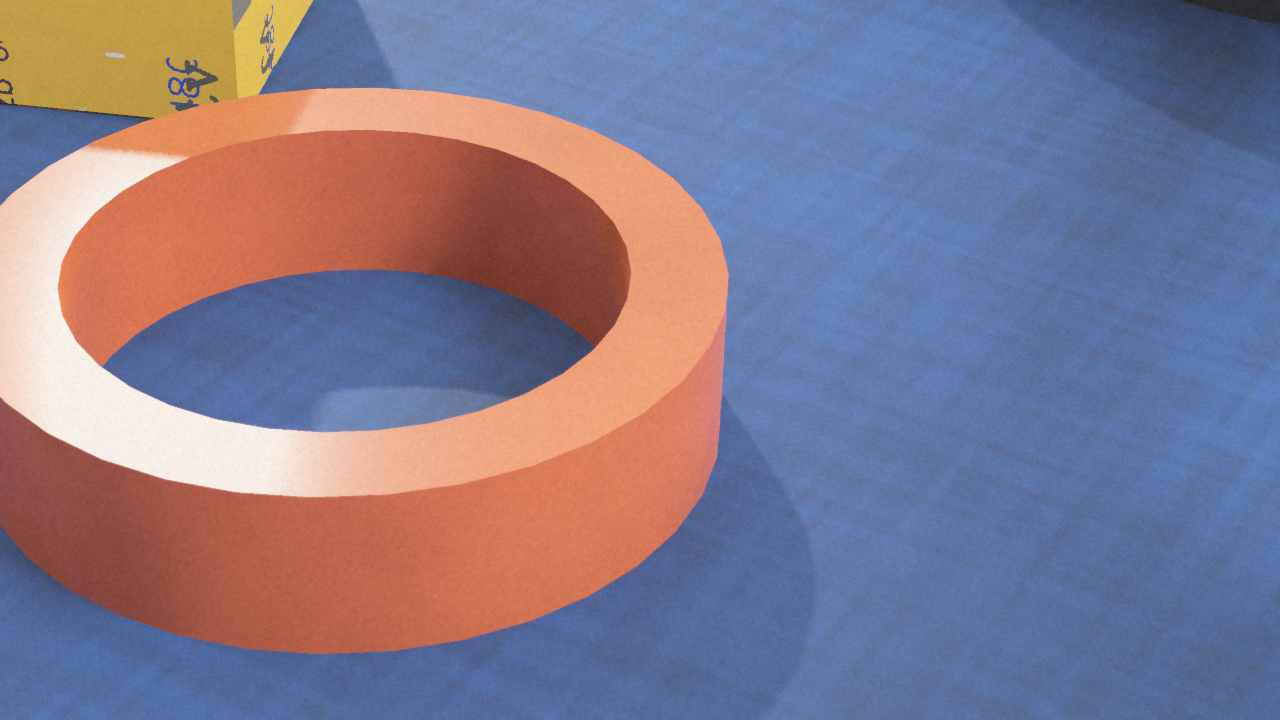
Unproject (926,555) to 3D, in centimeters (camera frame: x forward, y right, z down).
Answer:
(33.3, 3.7, 2.5)

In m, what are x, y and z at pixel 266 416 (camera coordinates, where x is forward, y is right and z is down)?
(0.355, -0.052, 0.008)

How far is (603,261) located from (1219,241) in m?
0.105

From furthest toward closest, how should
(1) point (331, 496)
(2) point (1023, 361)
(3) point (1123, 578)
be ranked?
1. (2) point (1023, 361)
2. (3) point (1123, 578)
3. (1) point (331, 496)

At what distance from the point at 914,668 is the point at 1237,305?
0.335 feet

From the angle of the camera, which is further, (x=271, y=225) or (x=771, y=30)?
(x=771, y=30)

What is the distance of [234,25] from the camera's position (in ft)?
1.351

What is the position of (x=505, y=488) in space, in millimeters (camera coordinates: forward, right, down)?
(306, -16, 15)

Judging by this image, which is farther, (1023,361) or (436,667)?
(1023,361)

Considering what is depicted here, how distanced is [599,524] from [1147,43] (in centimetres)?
18.6

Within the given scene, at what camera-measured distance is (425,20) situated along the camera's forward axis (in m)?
0.457

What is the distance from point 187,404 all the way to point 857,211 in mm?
113

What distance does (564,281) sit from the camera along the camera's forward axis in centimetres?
37.3

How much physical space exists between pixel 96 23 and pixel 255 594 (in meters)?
0.141

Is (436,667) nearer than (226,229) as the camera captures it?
Yes

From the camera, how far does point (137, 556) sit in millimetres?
311

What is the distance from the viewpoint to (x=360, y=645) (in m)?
0.313

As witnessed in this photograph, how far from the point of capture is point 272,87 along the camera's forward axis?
0.435 metres

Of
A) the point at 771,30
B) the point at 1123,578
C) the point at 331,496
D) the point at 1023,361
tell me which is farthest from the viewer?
the point at 771,30

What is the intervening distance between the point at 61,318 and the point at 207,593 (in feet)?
0.147

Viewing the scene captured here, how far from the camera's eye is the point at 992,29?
0.461 meters

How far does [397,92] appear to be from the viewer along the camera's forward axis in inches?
15.10

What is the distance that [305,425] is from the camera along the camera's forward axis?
35.3 centimetres
